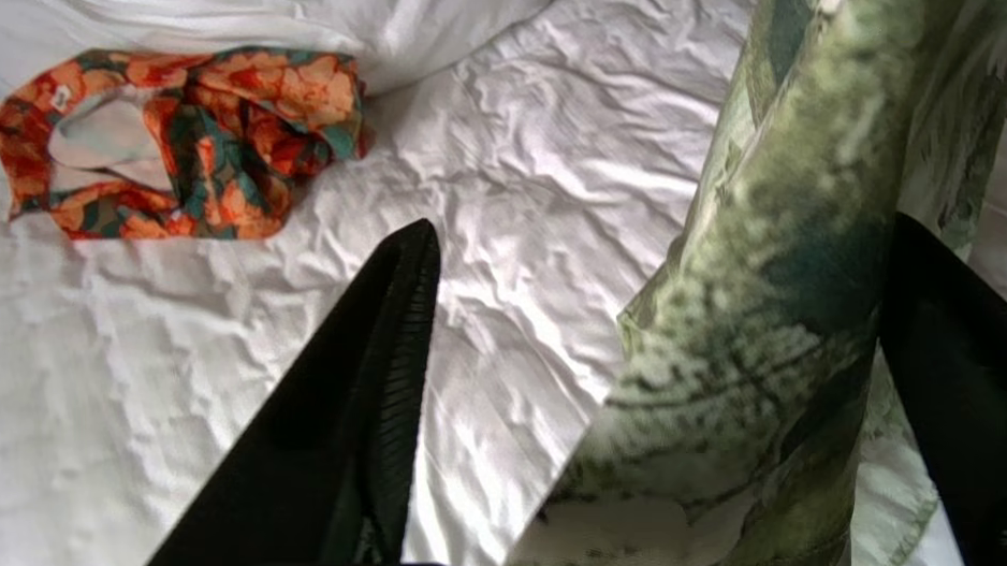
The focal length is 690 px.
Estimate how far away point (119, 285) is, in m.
0.77
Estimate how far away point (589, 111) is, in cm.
83.3
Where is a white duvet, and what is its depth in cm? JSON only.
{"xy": [98, 353], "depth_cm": 71.8}
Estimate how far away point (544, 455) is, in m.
0.61
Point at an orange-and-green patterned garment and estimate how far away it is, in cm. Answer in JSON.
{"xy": [251, 112], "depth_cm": 76.7}
